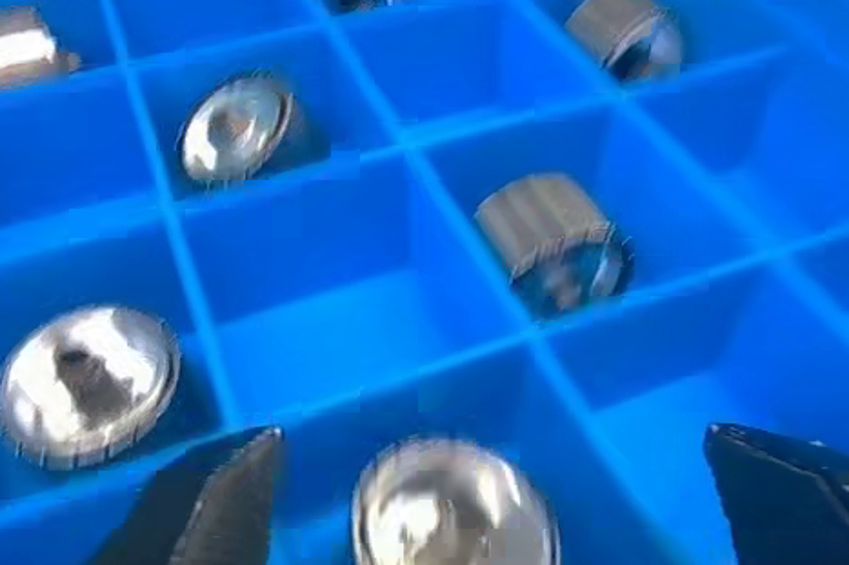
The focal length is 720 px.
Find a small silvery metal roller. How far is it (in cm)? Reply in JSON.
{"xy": [457, 538], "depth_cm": 11.1}
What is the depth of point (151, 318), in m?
0.14
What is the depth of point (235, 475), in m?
0.08
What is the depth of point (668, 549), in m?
0.10
